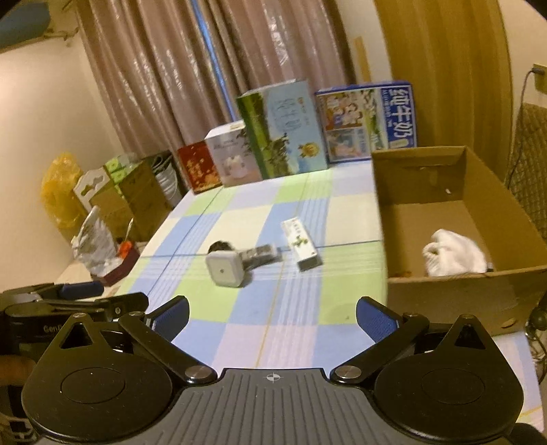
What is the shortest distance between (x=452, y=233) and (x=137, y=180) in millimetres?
1489

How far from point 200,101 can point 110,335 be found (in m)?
1.772

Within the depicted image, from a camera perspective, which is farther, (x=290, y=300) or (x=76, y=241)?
(x=76, y=241)

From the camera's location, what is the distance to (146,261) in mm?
612

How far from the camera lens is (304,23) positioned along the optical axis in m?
1.118

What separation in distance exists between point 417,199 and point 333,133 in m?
0.329

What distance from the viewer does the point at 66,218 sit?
4.077 feet

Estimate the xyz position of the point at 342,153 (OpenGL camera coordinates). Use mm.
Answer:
(209, 247, -719)

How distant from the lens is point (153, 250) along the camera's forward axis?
2.110 ft

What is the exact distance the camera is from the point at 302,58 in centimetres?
125.7

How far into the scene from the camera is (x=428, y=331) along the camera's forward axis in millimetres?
73

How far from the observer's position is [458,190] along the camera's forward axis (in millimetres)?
438

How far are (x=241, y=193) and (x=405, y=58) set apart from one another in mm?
671

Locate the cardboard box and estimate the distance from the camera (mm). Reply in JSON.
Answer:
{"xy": [455, 291], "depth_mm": 197}

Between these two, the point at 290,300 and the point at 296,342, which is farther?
the point at 290,300

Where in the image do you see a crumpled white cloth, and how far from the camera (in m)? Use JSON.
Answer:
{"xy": [455, 254], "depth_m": 0.241}

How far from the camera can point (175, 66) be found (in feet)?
4.398

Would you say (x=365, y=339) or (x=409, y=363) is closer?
(x=409, y=363)

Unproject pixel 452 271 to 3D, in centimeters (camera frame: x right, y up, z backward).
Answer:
(20.1, -3.9, -23.3)
